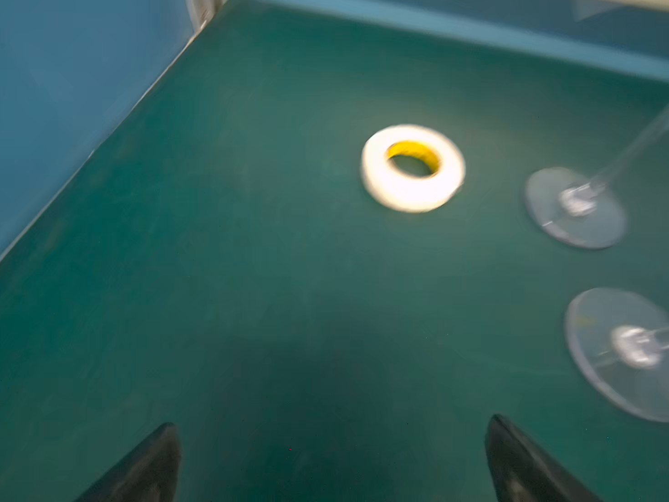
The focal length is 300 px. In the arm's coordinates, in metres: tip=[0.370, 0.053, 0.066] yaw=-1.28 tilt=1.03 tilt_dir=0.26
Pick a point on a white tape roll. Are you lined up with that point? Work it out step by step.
White tape roll: pixel (409, 193)
Going straight down, the gripper lands at: (317, 448)
Error right in the image ≈ 0.062 m
Error up in the image ≈ 0.141 m
Image right, in the arm's axes = (cos(yaw), sin(yaw)) = (cos(-1.28), sin(-1.28)) = (0.287, -0.958)
Image up, in the arm's axes = (-sin(yaw), cos(yaw)) = (0.958, 0.287)
Move = error right · image right + error up · image up = 0.062 · (0.287, -0.958) + 0.141 · (0.958, 0.287) = (0.153, -0.019) m
Goal = tip + move = (0.370, 0.053) + (0.153, -0.019) = (0.523, 0.034) m
Distance to move = √(0.153² + (-0.019)²) = 0.154 m
Lined up (within 0.02 m)? 0.154 ≥ 0.02, so no
